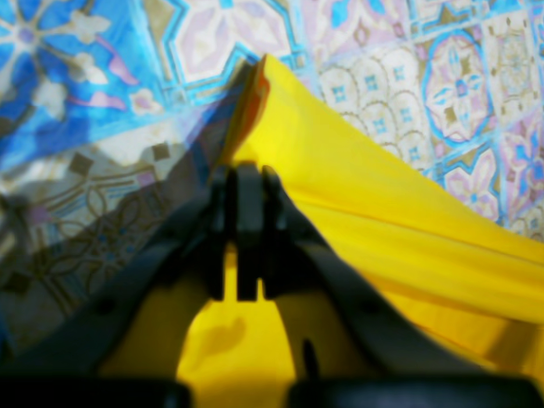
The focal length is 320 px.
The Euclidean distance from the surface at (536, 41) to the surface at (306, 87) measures 27.5 cm.
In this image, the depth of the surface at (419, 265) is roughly 21.4 cm.
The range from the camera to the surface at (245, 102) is 15.8 cm.
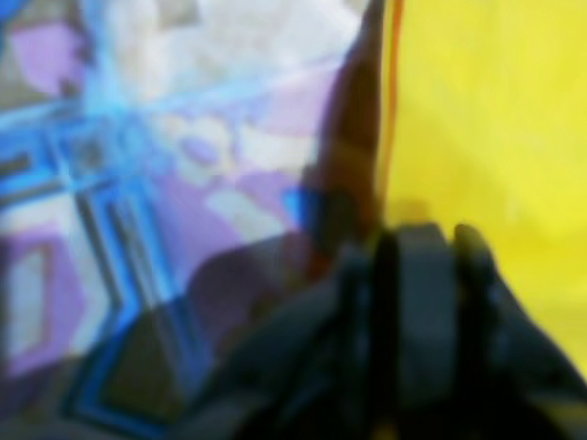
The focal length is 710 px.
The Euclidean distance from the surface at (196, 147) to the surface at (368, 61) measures 3.7 cm.
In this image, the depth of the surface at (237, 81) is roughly 13.4 cm.
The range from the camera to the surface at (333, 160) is 13.7 cm.
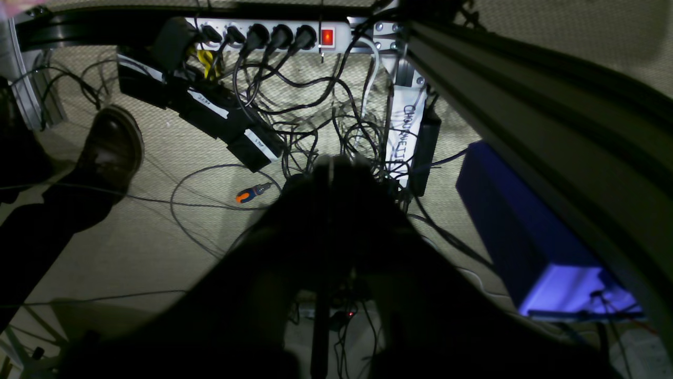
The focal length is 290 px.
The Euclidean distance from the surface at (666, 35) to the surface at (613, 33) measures 6.4 cm.
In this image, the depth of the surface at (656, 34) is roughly 33.7 cm.
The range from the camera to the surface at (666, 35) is 33.6 cm.
